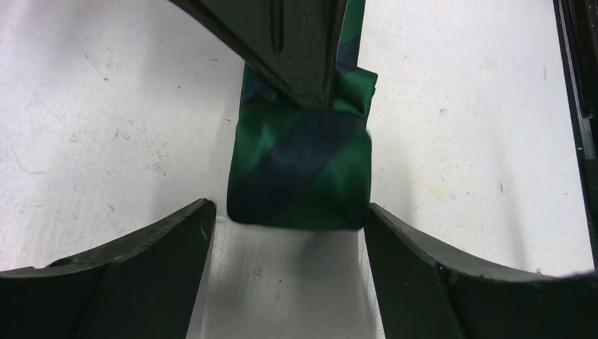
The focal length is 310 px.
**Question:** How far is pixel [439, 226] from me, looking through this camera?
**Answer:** Close to 16.8 centimetres.

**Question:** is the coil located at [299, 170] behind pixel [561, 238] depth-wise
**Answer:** No.

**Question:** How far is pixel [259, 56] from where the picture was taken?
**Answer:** 11.1 centimetres.

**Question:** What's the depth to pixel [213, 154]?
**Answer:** Somewhere near 16.0 centimetres.

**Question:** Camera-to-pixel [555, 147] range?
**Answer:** 19.3 centimetres or so.

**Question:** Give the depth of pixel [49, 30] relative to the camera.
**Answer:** It's 16.5 centimetres away.

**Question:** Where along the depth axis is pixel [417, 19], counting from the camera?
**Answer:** It's roughly 20.5 centimetres from the lens.

